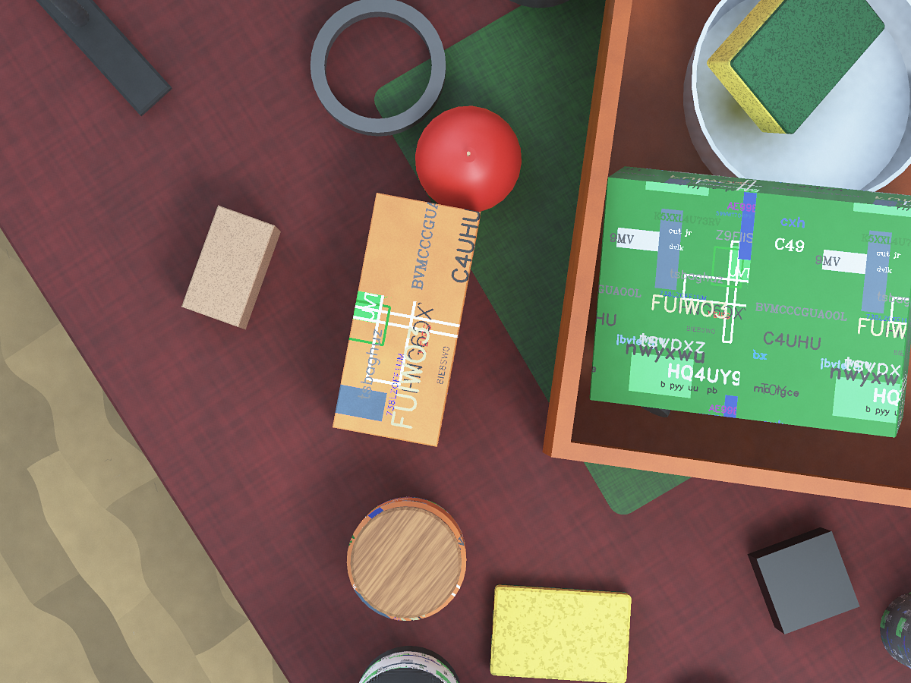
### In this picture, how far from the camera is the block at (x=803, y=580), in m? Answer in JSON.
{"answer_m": 1.76}

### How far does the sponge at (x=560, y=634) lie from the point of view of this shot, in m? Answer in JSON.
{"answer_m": 1.78}

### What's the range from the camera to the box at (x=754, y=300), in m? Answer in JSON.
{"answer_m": 1.64}

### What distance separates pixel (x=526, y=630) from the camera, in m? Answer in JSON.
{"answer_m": 1.78}

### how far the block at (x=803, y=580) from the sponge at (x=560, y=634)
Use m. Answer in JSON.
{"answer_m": 0.17}

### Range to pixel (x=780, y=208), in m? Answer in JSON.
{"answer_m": 1.63}

